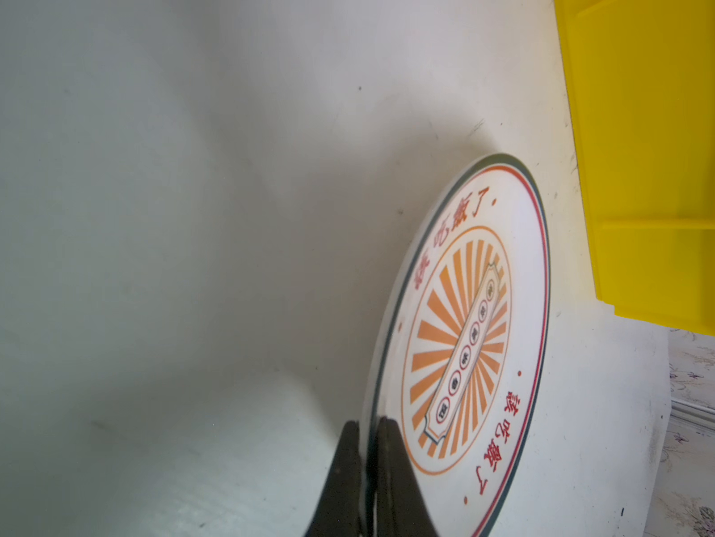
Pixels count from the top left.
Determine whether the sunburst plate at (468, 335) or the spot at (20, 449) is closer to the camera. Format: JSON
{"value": "spot at (20, 449)"}

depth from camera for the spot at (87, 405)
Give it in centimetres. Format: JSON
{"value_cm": 7.3}

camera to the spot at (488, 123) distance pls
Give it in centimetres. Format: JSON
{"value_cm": 15.8}

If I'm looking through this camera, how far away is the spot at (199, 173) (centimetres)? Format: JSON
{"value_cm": 8.1}

